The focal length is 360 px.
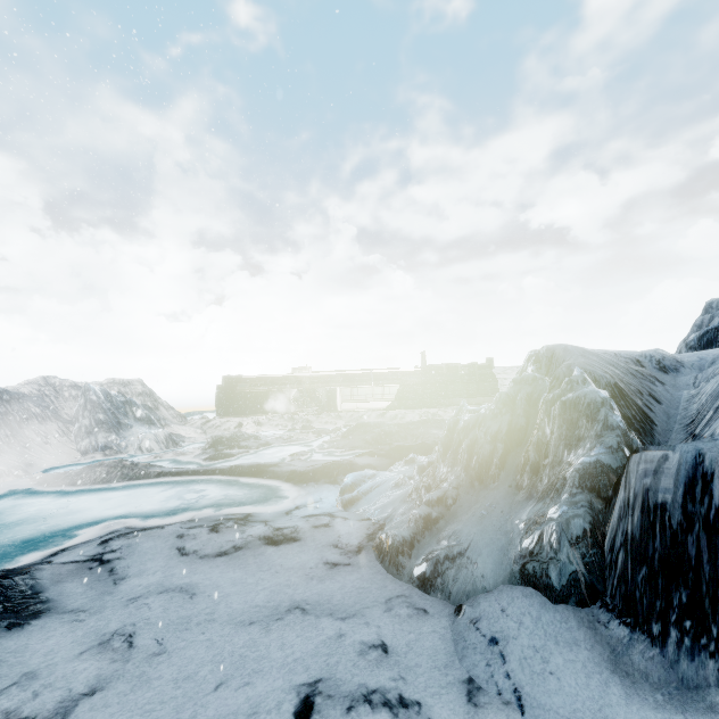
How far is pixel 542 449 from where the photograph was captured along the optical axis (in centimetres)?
787

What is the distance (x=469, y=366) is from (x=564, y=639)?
41146 mm

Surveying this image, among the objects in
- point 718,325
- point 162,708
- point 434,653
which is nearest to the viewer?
point 162,708

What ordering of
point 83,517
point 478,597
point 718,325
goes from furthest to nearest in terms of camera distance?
point 718,325 → point 83,517 → point 478,597

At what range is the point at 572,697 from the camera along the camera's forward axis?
4.51m

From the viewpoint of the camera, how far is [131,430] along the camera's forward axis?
28826mm

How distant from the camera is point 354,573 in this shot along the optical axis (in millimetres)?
8232

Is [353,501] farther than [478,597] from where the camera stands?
Yes

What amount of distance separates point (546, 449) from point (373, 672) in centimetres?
516

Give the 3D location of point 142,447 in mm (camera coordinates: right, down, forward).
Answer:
(-15458, 6379, 25897)

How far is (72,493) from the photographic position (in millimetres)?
16935

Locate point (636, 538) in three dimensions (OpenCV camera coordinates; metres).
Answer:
(3.87, 2.52, 5.10)

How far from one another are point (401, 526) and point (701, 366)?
32.2ft

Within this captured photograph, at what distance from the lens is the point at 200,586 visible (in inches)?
313

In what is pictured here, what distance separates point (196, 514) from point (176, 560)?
4.07 m

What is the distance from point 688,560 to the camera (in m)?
4.51

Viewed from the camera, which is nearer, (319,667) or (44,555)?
(319,667)

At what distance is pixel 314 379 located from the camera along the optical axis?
43.9 m

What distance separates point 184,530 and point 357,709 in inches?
320

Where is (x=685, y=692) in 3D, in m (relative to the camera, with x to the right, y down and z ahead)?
(3.71, 3.80, 4.15)

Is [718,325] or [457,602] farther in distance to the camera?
[718,325]

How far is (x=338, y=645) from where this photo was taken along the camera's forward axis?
19.3 ft

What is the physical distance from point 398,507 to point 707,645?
24.3 feet
